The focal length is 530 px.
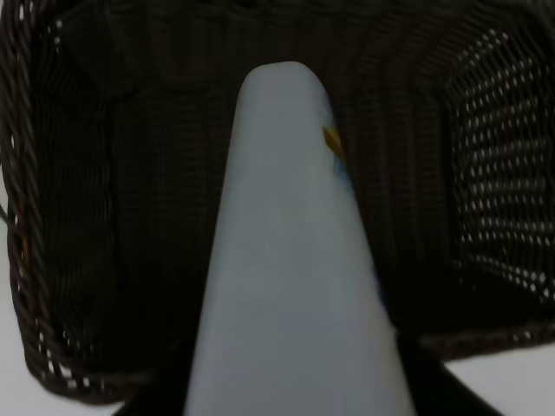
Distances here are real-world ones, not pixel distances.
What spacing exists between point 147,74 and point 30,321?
0.535 ft

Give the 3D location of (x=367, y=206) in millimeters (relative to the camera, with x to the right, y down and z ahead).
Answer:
(64, 1, 374)

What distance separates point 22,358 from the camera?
34.7 centimetres

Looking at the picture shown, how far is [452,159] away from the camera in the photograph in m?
0.374

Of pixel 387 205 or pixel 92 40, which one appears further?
pixel 387 205

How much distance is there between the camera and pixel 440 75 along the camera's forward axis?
14.29 inches

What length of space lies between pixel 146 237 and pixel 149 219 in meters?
0.012

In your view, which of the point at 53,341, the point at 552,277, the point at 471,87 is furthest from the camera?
the point at 471,87

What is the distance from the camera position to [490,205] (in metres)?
0.352

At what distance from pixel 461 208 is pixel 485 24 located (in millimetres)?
125

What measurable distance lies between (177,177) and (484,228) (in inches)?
8.24

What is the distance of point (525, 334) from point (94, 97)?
27.9 cm

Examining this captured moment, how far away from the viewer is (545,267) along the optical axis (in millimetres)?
309

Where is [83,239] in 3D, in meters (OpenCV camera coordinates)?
(-0.109, 0.020, 0.301)

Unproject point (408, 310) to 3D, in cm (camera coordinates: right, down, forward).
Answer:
(8.0, 6.5, 32.4)

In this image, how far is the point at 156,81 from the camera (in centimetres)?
34.0

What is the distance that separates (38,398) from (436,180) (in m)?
0.307

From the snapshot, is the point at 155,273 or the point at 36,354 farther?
the point at 155,273

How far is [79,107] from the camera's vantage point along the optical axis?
1.005ft

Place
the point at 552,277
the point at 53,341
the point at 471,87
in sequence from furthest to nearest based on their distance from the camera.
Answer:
1. the point at 471,87
2. the point at 552,277
3. the point at 53,341

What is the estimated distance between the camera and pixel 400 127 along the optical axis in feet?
1.239

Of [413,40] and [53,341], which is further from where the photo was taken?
[413,40]

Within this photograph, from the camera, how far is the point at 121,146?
0.341m
